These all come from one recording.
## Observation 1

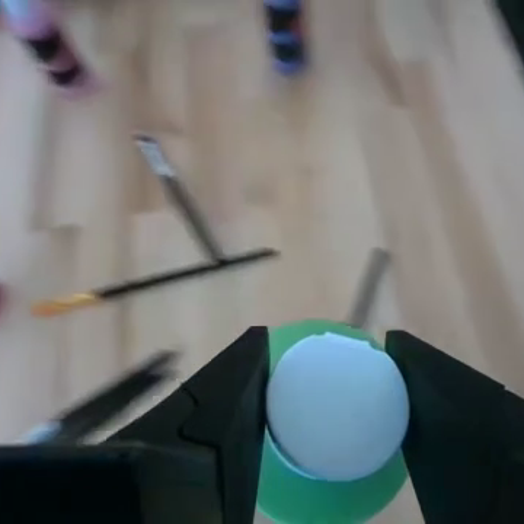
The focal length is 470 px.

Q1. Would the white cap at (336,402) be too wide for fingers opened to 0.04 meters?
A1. nope

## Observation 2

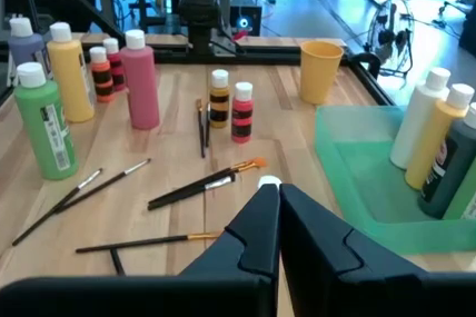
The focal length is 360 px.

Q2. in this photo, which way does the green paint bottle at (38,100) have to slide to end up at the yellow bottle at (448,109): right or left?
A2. right

